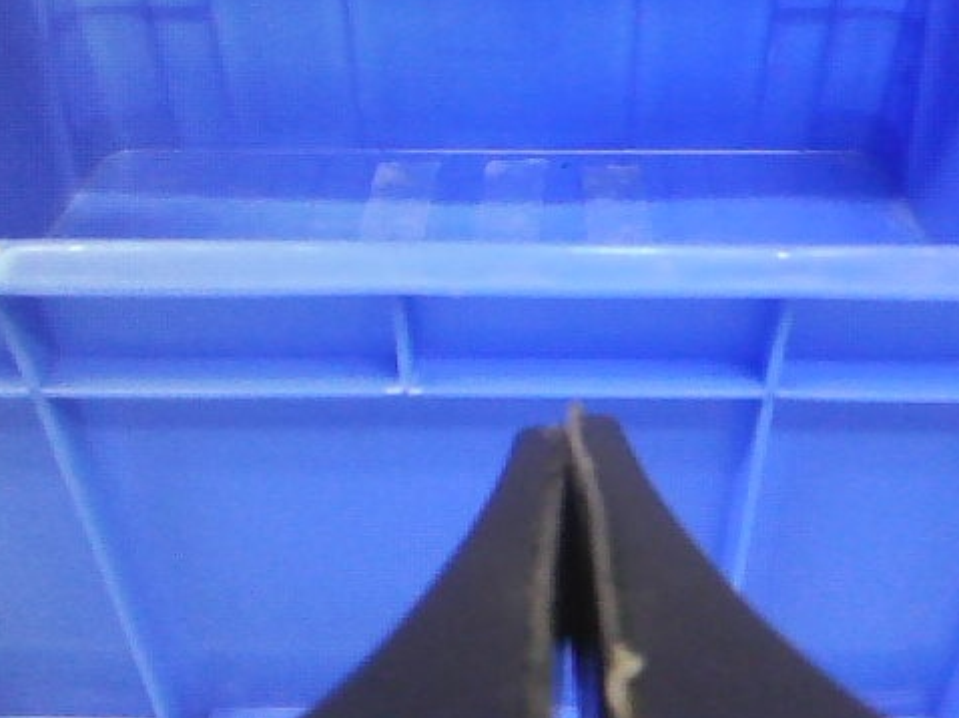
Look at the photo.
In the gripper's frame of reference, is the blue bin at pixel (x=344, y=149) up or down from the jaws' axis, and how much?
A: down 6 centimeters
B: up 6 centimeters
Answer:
A
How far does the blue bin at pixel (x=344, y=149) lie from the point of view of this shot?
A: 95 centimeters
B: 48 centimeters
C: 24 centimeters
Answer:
B
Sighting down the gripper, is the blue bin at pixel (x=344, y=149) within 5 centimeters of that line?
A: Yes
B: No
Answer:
B
